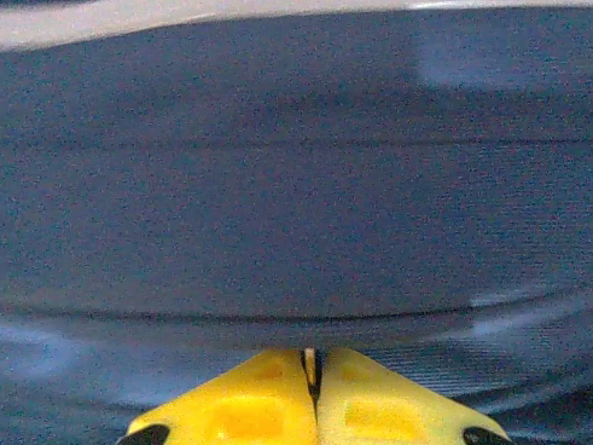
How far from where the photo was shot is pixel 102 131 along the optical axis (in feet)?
0.383

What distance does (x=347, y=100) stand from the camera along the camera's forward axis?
103 mm

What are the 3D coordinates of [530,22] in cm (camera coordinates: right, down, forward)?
(5.0, -4.3, 9.8)

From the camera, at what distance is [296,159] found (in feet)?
0.357

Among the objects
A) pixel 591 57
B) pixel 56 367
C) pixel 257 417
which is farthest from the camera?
pixel 56 367

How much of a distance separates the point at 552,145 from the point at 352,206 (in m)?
0.047

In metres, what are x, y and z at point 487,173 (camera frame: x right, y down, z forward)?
(0.043, -0.011, 0.106)

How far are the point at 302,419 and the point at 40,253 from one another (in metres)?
0.091

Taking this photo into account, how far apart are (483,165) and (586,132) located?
2.3cm

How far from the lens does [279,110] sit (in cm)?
10.6

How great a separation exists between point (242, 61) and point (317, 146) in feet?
0.085

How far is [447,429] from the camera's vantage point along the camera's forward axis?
2.47 inches

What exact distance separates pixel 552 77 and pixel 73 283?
0.124 m

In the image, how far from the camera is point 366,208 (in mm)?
109

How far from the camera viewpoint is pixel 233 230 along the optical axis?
0.377 ft

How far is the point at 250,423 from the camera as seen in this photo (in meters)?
0.073

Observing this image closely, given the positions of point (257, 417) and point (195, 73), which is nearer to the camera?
point (257, 417)

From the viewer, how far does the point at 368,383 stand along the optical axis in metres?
0.076

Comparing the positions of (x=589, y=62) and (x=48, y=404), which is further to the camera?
(x=48, y=404)

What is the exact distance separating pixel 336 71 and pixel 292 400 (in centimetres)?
6.7

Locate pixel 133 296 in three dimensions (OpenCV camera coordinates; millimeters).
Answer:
(-41, 18, 120)

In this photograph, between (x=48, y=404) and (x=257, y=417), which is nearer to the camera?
(x=257, y=417)

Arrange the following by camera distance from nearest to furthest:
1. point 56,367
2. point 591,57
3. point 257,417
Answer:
point 257,417
point 591,57
point 56,367
